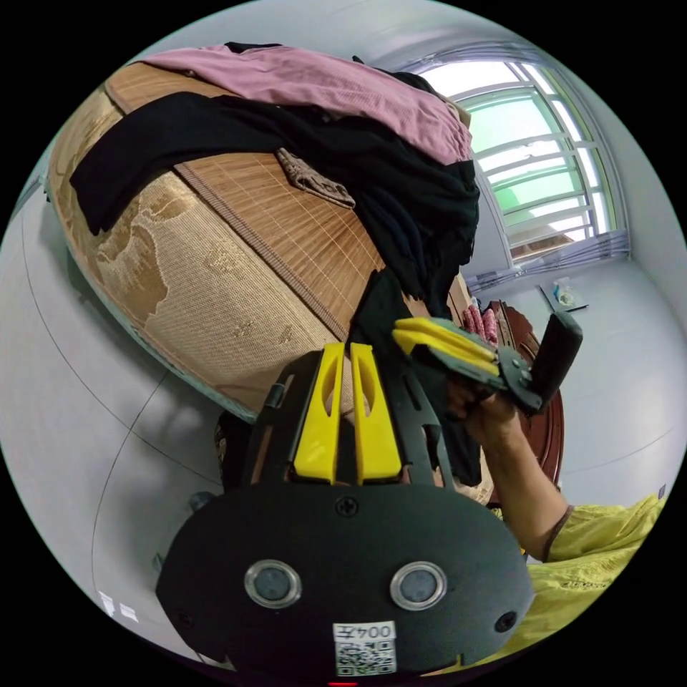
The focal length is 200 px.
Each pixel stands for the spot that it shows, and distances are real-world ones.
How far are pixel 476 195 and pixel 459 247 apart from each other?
0.225m

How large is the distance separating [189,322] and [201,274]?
0.067 meters

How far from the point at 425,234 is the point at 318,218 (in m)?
0.448

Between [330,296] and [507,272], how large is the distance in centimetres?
435.2

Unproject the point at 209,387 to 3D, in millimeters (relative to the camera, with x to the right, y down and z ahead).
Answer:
(-264, 68, 335)

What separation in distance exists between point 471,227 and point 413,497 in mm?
887

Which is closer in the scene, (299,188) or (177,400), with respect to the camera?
(299,188)

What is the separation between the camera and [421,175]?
15.55 inches

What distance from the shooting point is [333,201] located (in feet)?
1.274

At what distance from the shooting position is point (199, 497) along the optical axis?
608 millimetres

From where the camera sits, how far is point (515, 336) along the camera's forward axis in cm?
236.1

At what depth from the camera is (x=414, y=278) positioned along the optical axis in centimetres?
57.8

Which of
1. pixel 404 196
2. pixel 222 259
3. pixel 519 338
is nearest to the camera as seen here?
pixel 222 259

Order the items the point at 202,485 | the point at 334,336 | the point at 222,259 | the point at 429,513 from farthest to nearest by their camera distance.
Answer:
the point at 202,485, the point at 334,336, the point at 222,259, the point at 429,513

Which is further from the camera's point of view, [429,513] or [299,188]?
[299,188]

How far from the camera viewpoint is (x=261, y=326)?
24.2 centimetres

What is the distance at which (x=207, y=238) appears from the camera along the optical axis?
18.5 cm

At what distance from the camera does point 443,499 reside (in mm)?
47

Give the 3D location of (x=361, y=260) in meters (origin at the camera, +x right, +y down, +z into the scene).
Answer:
(0.032, -0.197, 0.414)

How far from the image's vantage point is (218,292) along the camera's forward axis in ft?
0.685

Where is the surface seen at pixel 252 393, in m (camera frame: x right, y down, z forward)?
(-0.155, 0.069, 0.309)

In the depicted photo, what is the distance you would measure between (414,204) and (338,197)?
0.229 meters

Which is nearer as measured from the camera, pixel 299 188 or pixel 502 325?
pixel 299 188
